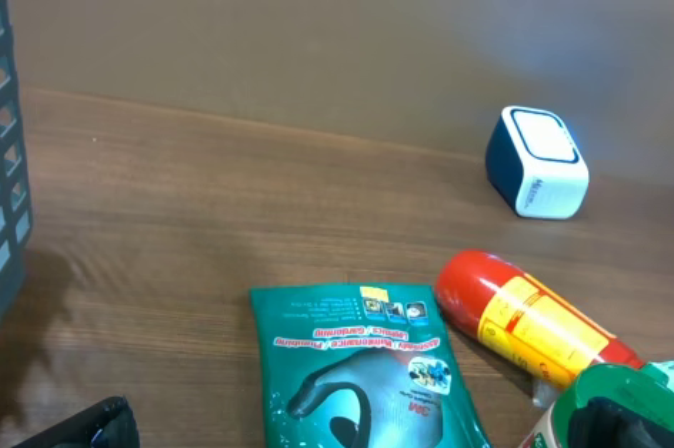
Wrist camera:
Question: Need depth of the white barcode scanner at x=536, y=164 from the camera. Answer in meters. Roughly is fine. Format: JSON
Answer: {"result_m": 0.51}

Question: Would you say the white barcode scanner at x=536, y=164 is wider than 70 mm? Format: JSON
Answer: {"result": true}

